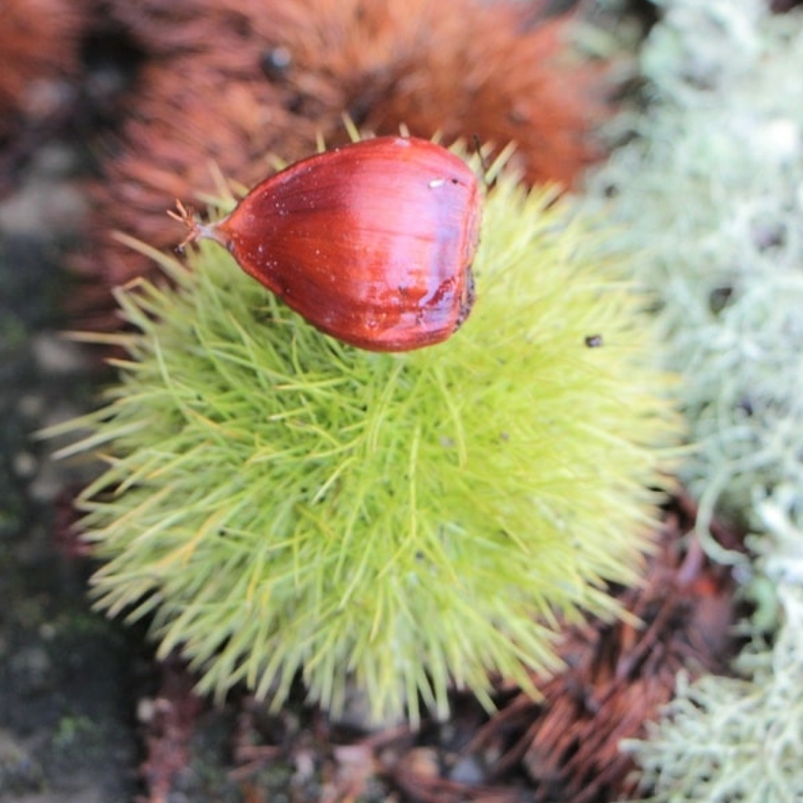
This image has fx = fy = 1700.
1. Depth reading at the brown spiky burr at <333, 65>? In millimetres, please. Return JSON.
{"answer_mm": 208}
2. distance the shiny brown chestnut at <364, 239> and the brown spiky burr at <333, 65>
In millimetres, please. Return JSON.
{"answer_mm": 50}
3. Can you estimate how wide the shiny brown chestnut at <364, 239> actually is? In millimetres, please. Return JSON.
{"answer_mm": 20}
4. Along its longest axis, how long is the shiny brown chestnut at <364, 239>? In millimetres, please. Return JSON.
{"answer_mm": 29}
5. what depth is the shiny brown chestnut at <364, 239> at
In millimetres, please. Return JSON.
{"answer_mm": 164}
